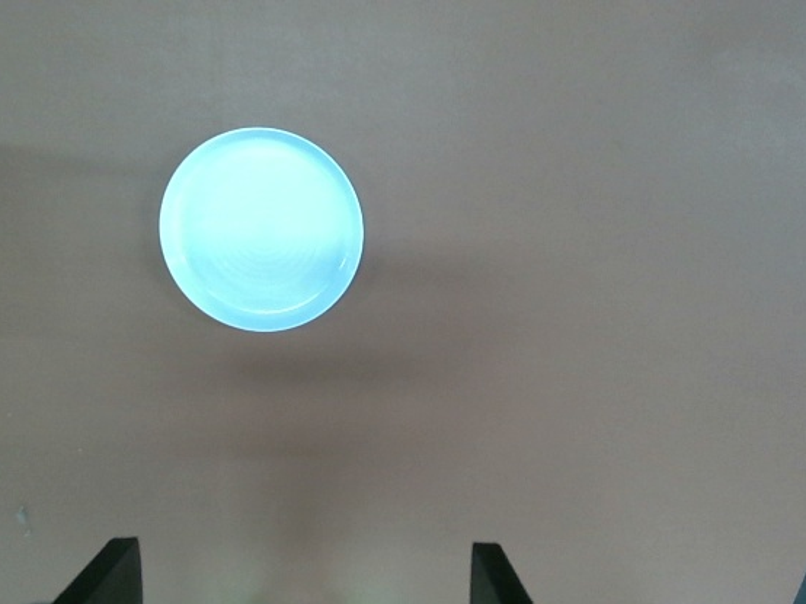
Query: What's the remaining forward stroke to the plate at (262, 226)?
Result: 384 mm
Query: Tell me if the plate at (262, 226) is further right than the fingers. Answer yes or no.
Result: no
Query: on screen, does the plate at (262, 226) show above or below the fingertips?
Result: above
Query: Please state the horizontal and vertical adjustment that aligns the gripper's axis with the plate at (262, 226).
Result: left 66 mm; up 134 mm
